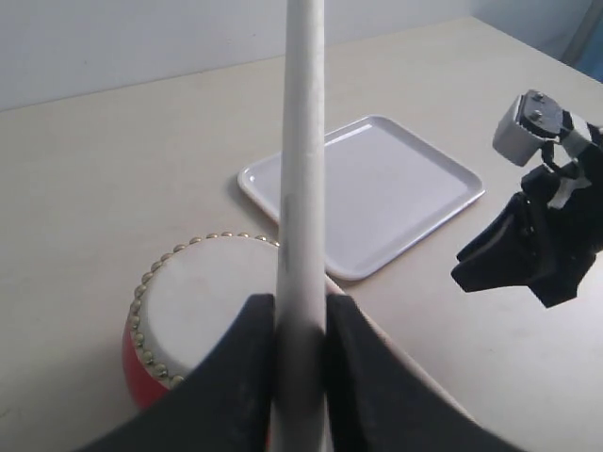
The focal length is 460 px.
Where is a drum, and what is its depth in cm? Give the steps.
Position in the image: (191, 296)
Edge pixels: (123, 364), (257, 236)
Apparent size = √((257 − 123)² + (364 − 236)²) = 185 px
Actual size ≈ 11.6 cm
Depth = focal length × actual size ÷ apparent size = 460 × 11.6 ÷ 185 = 28.8 cm
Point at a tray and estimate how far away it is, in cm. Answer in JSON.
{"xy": [394, 188], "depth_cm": 55.5}
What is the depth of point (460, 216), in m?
0.534
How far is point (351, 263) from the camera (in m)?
0.463
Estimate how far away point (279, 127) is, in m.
0.619
